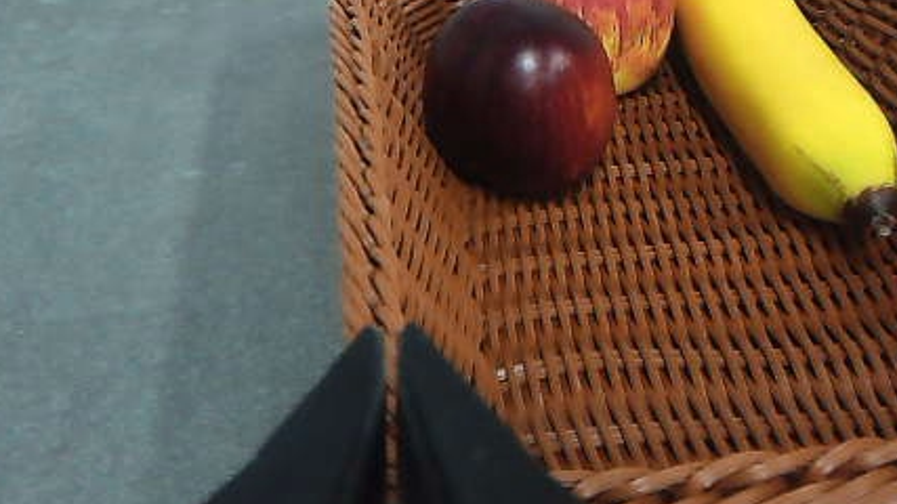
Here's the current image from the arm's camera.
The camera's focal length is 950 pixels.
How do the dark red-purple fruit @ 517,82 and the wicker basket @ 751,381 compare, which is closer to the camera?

the wicker basket

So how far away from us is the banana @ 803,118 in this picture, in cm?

~29.2 cm

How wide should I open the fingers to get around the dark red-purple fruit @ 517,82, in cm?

~6.4 cm

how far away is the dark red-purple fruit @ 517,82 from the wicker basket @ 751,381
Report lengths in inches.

~4.2 in

